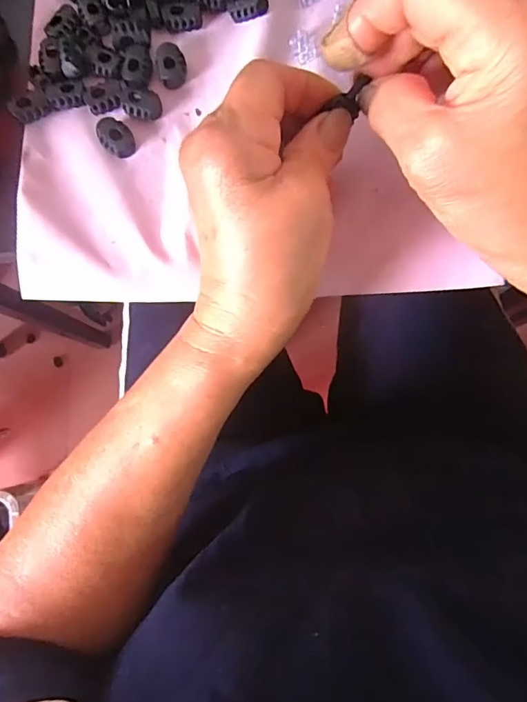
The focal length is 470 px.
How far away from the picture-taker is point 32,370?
1.085m

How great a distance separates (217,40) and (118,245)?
13.1cm

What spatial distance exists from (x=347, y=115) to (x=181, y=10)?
0.128 meters

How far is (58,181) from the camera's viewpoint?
26.4 centimetres

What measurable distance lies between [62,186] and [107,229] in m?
0.038

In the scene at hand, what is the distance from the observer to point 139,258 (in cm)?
25.7

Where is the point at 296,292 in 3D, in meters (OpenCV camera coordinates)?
(0.014, -0.025, 0.200)

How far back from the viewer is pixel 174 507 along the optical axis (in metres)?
0.246

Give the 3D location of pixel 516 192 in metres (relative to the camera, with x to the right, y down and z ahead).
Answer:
(0.089, -0.056, 0.165)

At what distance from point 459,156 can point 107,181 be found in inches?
7.30

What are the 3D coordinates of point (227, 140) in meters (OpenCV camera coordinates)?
(-0.014, -0.080, 0.178)

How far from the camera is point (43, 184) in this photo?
0.263m

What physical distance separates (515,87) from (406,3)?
4.9 centimetres

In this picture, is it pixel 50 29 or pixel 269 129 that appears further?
pixel 50 29

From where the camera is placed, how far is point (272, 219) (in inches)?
7.24

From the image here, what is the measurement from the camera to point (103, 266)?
257 mm

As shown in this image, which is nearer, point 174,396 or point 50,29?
point 174,396

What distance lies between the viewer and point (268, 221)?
0.184 m

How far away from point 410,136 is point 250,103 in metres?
0.064

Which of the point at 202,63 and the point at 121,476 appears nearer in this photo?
the point at 121,476

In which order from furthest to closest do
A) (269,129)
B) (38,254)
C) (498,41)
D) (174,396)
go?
1. (38,254)
2. (174,396)
3. (269,129)
4. (498,41)

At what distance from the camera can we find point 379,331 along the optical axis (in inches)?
18.50

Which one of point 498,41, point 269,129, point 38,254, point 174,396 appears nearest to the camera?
point 498,41
